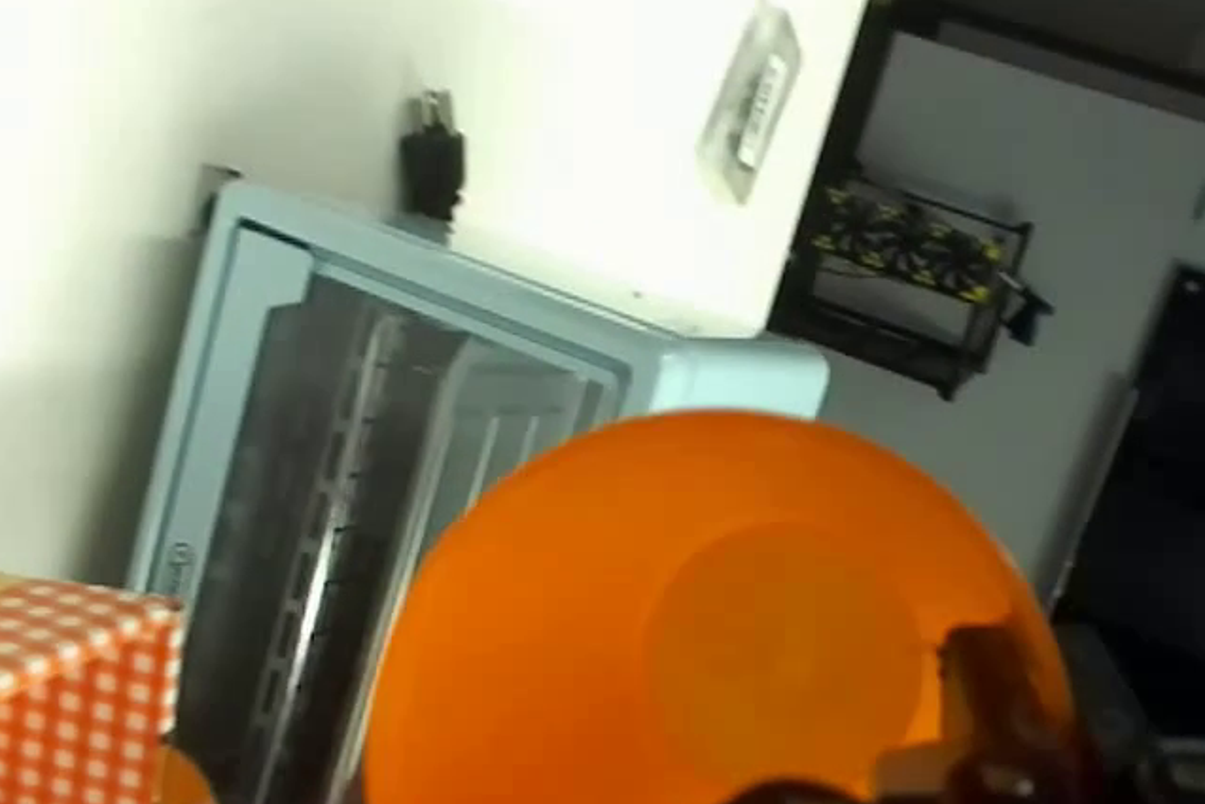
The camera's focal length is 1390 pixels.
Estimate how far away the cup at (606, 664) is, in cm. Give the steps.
Actual size ≈ 8.1 cm
Endpoints: (366, 769), (964, 509)
Size in pixels = √((964 − 366)² + (769 − 509)²) = 652 px
Distance from the camera = focal length × actual size / size in pixels = 1390 × 8.1 / 652 = 17.3 cm
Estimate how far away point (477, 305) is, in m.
0.450
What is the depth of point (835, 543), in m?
0.180
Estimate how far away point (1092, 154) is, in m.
3.866
